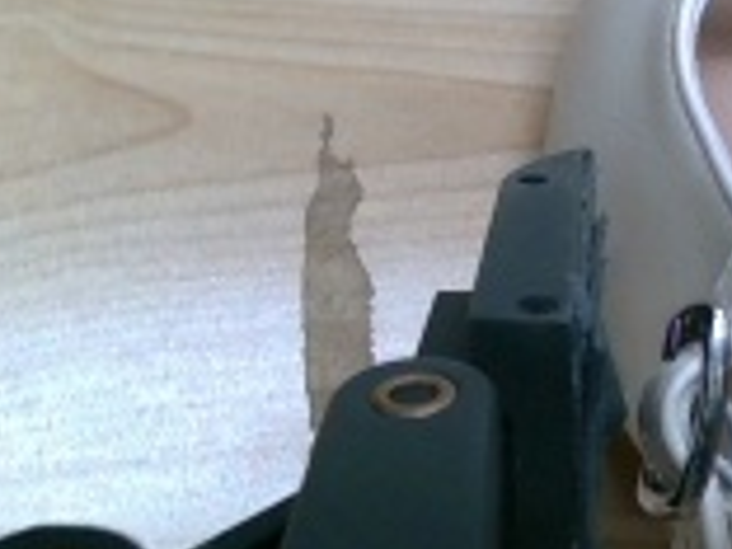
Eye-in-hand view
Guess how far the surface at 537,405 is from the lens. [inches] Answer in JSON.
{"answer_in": 3.1}

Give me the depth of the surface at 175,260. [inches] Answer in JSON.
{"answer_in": 5.6}

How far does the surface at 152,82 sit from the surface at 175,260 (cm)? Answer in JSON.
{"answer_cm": 2.7}

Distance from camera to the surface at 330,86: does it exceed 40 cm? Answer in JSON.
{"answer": false}

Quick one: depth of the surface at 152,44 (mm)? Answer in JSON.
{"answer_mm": 153}

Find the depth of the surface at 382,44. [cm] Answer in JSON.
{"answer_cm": 15.6}

